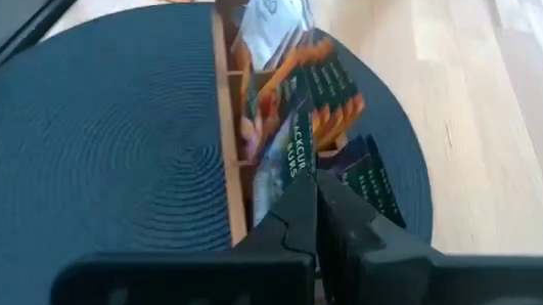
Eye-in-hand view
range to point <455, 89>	31 centimetres
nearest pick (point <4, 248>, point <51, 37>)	Point <4, 248>
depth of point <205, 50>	33 centimetres
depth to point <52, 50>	32 centimetres
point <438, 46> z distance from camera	35 centimetres
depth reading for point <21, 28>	34 centimetres
